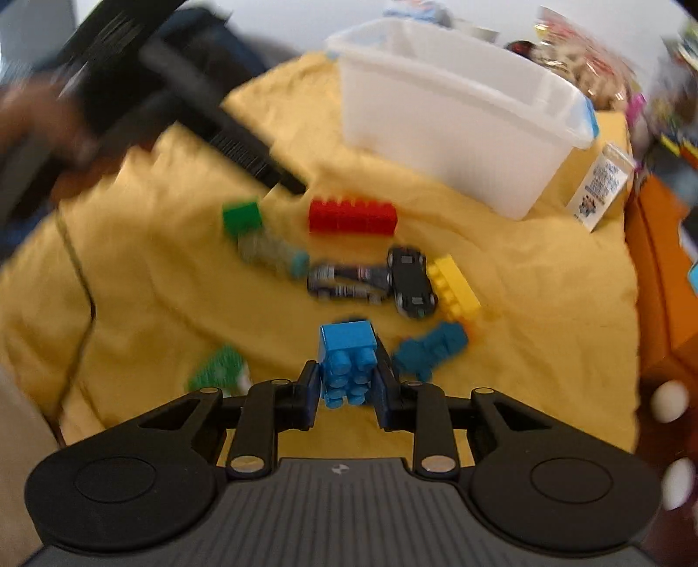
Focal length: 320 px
> Point to a teal toy.
(429, 349)
> Which one is more distant from the lens: pixel (521, 93) or pixel (263, 32)?
Pixel (263, 32)
> How far back from the lens is pixel (183, 351) in mm?
207 millimeters
